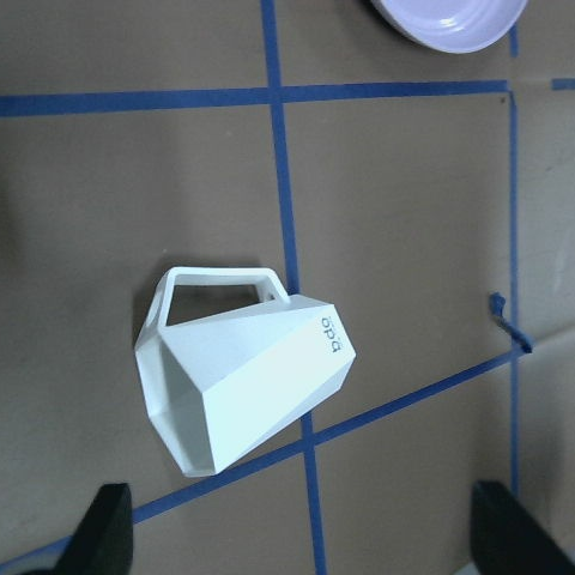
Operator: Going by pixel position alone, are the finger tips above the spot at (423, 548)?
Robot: Yes.
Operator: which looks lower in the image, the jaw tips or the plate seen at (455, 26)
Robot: The jaw tips are lower in the image.
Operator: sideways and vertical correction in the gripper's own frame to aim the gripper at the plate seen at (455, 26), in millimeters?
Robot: The gripper should go 132 millimeters right and 225 millimeters up.
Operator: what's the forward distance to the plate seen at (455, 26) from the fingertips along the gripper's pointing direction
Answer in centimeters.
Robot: Still 27.4 centimeters.
